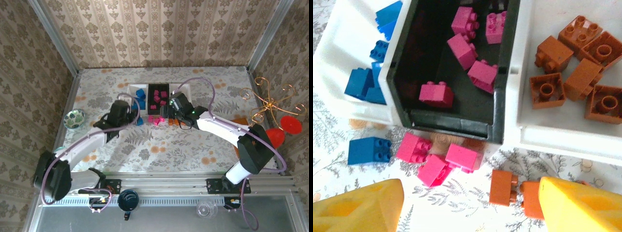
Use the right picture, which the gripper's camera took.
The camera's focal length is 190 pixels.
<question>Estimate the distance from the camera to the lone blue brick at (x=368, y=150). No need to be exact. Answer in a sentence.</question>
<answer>The depth is 23 centimetres.</answer>
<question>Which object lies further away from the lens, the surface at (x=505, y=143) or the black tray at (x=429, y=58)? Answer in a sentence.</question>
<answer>I'd go with the black tray at (x=429, y=58).</answer>
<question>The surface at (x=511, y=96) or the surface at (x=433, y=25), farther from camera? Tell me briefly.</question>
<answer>The surface at (x=433, y=25), I'd say.</answer>
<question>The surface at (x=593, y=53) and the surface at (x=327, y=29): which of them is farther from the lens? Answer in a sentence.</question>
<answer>The surface at (x=327, y=29) is the more distant one.</answer>
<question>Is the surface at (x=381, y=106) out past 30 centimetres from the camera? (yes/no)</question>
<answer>No.</answer>
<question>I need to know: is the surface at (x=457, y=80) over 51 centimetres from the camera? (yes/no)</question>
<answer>No.</answer>
